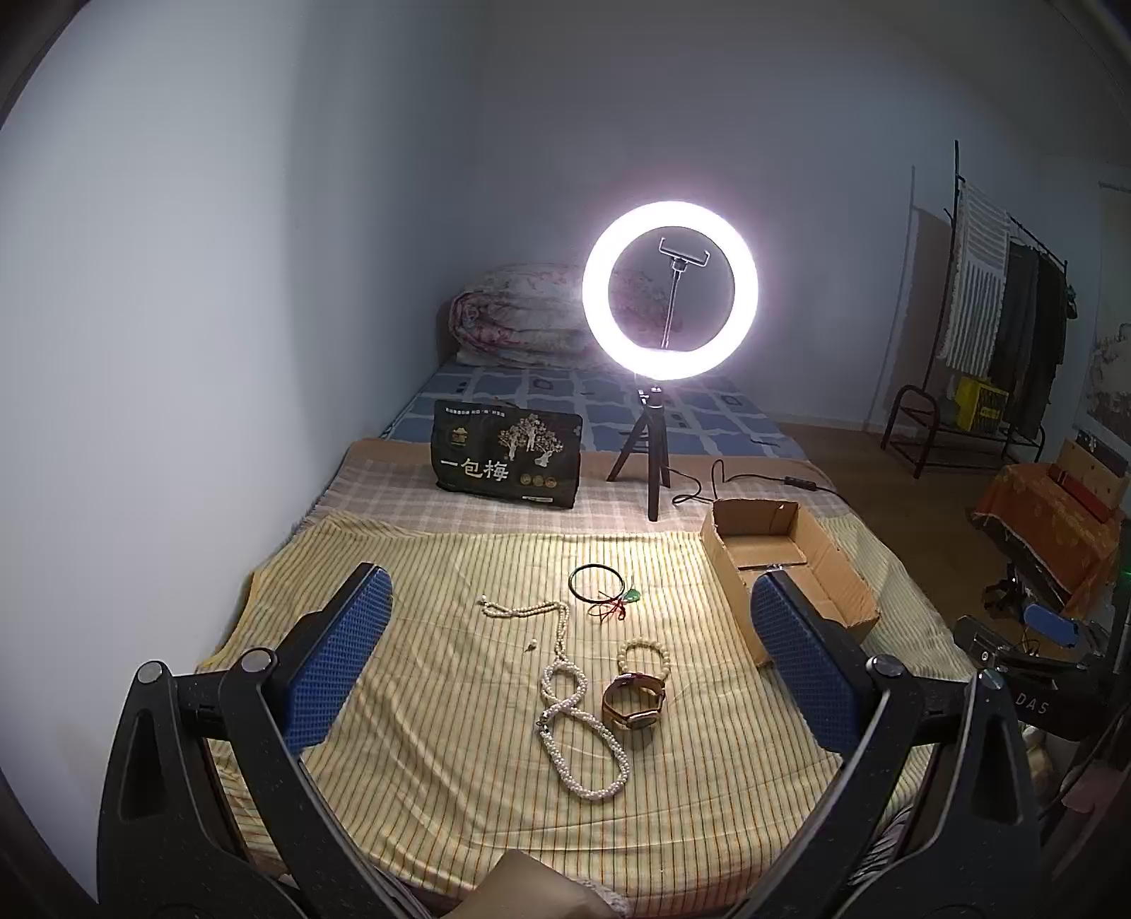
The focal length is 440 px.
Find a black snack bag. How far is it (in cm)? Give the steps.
Pixel: (496, 451)
Edge pixels: (431, 442), (579, 462)
Apparent size = √((579 - 431)² + (462 - 442)²) = 149 px
Actual size ≈ 23.7 cm
Depth = focal length · actual size / apparent size = 440 · 23.7 / 149 = 70.0 cm
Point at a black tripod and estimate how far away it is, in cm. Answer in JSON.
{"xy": [654, 423], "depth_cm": 66.6}
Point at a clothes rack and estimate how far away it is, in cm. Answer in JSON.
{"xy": [928, 416], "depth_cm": 163.0}
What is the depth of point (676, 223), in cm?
51.5
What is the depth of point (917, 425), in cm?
198.4
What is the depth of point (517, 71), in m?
1.315
